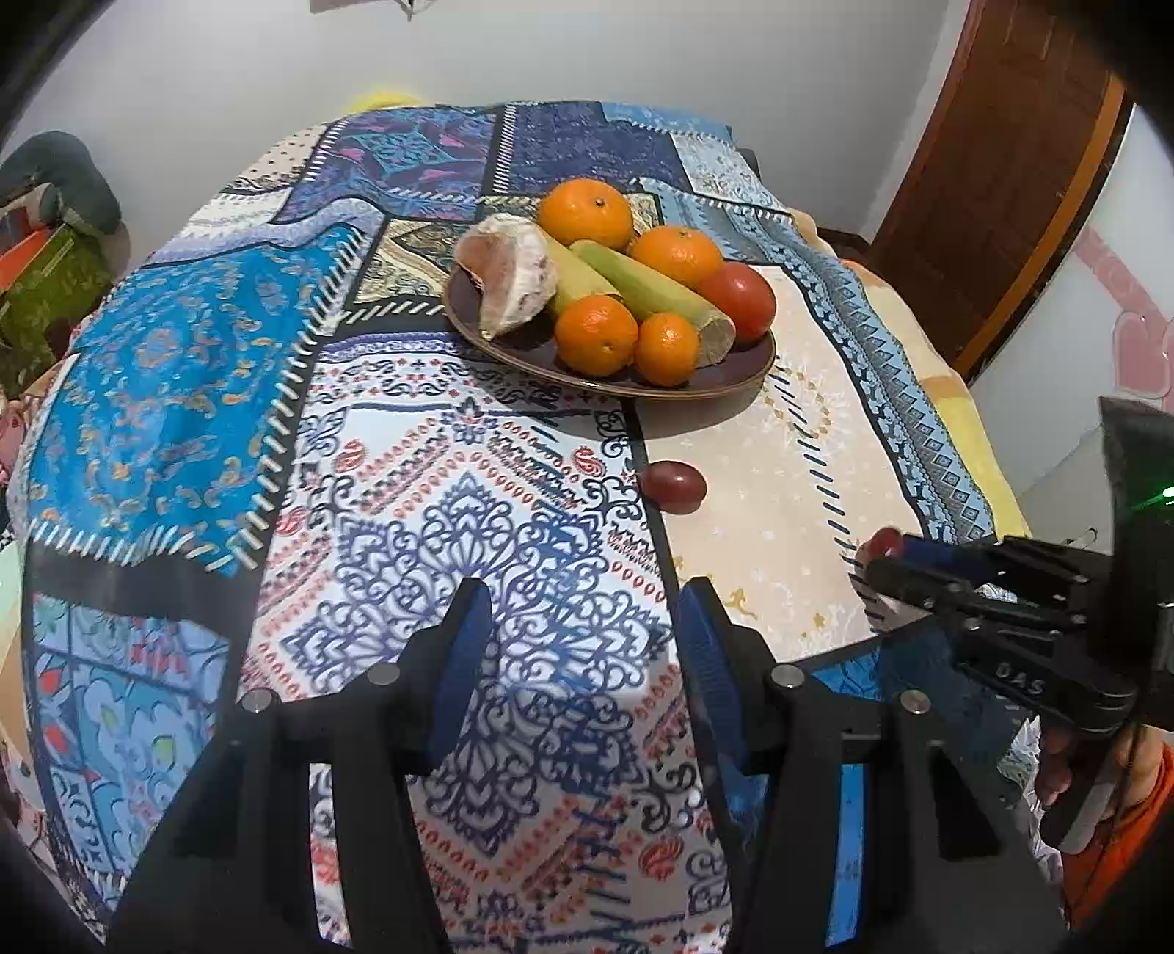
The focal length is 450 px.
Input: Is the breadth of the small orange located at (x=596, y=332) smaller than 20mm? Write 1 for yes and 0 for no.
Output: 0
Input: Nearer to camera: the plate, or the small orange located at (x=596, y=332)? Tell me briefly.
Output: The small orange, it seems.
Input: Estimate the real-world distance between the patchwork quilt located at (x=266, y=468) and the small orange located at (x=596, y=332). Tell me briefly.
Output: Best guess: 167mm.
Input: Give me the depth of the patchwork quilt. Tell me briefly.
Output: Depth: 175mm.
